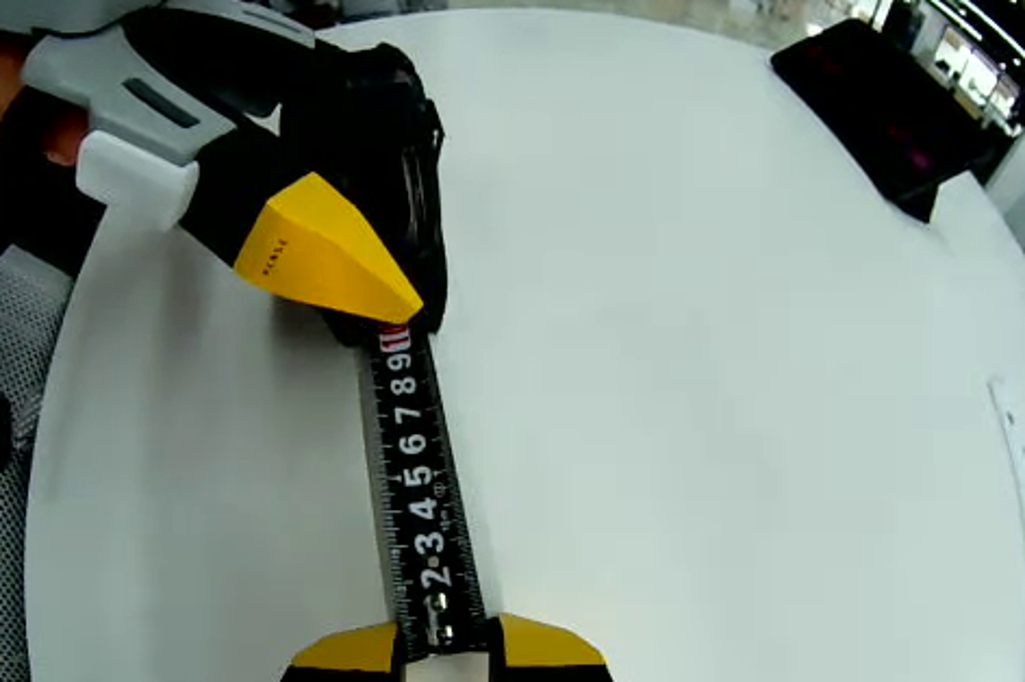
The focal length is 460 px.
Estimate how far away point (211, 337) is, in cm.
16.7
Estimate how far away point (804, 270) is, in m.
0.17
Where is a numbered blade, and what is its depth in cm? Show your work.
Position in the image: (426, 546)
Edges: (377, 499), (458, 482)
Size in the image = √((458 − 377)² + (499 − 482)²) = 83 px
Real size ≈ 2.2 cm
Distance = focal length × real size / size in the image = 460 × 2.2 / 83 = 12.2 cm
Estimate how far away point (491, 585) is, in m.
0.13
